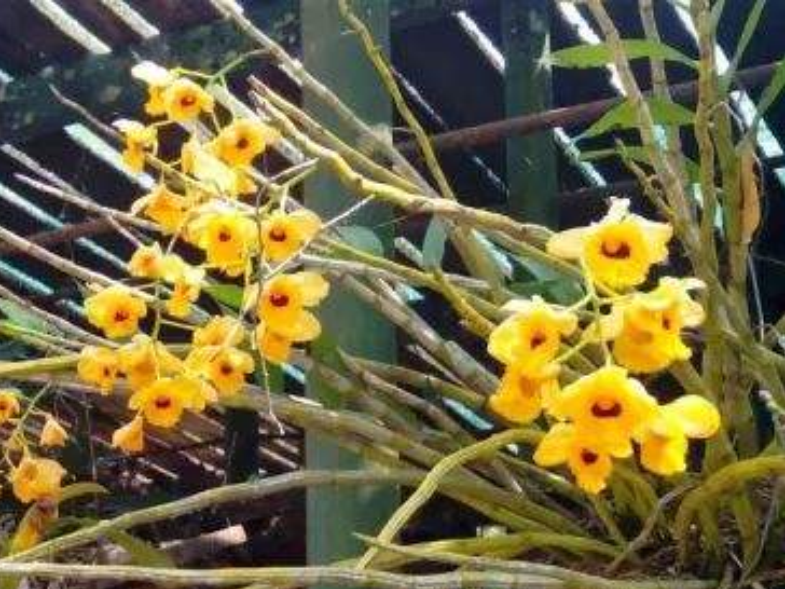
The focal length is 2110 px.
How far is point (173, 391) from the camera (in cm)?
124.4
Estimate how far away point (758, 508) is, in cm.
128.3
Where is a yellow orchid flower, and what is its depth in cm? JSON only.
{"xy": [615, 247], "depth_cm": 103.5}
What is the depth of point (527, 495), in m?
1.375
